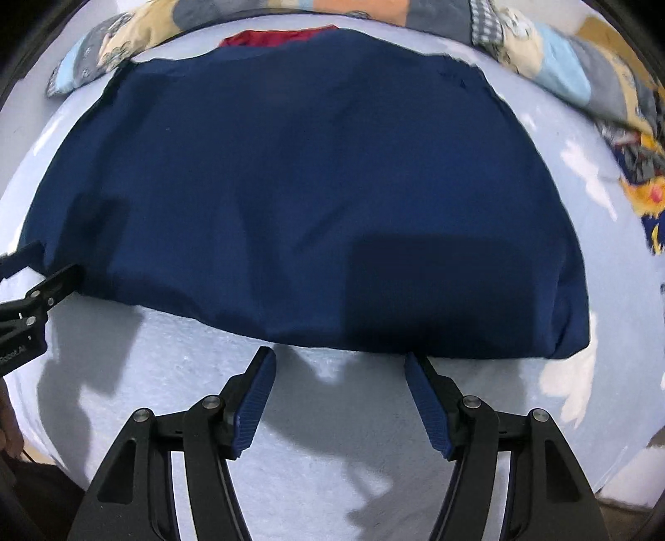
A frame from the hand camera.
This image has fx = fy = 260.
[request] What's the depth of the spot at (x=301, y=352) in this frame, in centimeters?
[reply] 12.1 cm
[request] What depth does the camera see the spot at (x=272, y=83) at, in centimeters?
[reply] 14.5 cm
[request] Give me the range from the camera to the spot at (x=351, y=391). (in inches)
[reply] 4.6 in
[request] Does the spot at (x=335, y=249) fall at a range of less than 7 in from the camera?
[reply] Yes
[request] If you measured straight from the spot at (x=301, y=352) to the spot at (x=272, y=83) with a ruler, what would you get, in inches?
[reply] 7.4 in
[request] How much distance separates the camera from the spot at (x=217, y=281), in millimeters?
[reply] 118 mm
